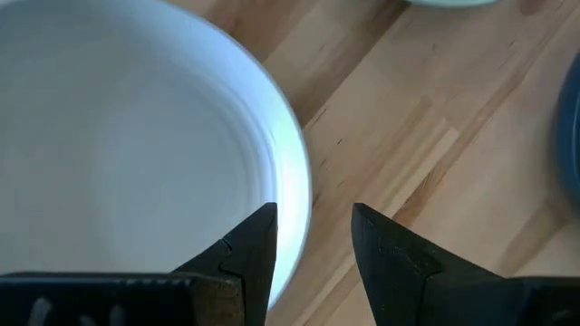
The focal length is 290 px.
alignment offset from the gripper's centerline to the white plate at (136, 155): 9.7 centimetres left, 0.5 centimetres up
the white plate at (136, 155) distance from viewpoint: 16.2 centimetres
